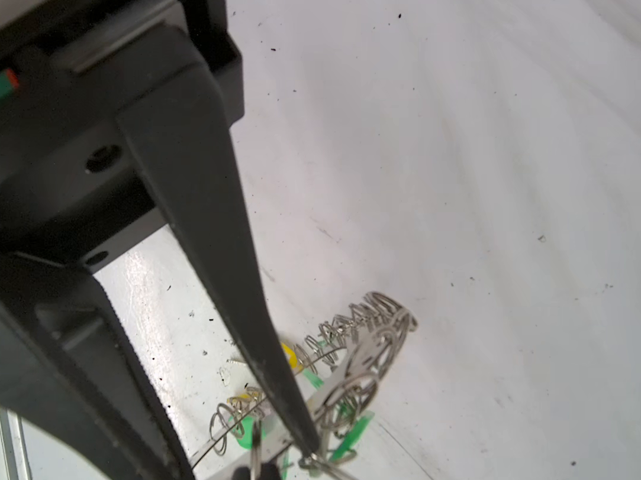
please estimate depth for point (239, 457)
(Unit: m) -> About 0.279m.
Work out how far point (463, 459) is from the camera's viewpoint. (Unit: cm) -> About 28.6cm.
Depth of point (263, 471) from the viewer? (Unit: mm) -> About 84mm.
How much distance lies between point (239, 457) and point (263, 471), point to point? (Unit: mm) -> About 227mm.
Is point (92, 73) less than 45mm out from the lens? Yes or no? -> No.
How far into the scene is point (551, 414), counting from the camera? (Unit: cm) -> About 29.2cm.
